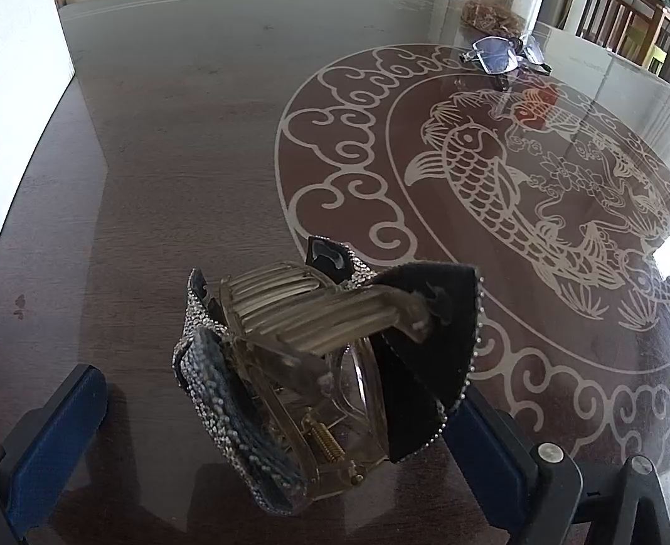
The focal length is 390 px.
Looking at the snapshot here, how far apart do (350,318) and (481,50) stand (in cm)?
27.6

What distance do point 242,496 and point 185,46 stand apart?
0.932 ft

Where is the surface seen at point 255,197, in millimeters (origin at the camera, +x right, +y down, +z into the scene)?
(-33, -31, 157)

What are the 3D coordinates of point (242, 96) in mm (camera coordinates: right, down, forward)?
(-50, -101, 200)

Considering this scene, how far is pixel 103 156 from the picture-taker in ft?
0.53

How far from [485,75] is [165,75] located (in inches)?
9.33

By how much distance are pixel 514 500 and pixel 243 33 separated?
31.6 cm

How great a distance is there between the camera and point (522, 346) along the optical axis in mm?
136

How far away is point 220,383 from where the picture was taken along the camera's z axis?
7.0 centimetres

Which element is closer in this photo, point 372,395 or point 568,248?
point 372,395

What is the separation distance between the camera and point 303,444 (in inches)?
2.93

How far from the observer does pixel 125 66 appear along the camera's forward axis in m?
0.21

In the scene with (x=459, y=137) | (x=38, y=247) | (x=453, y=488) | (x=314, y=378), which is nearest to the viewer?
(x=314, y=378)

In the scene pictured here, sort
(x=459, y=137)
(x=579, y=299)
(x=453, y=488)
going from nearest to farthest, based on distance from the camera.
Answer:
(x=453, y=488), (x=579, y=299), (x=459, y=137)

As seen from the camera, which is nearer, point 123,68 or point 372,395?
point 372,395

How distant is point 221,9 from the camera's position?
28.5 centimetres

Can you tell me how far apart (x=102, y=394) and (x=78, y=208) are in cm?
9.1

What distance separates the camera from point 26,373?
10.0 cm

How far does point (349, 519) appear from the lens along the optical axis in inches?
3.81

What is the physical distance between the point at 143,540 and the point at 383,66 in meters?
0.29

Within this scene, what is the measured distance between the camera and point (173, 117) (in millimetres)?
183

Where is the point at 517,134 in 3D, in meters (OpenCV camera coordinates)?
(0.120, -0.085, 0.218)
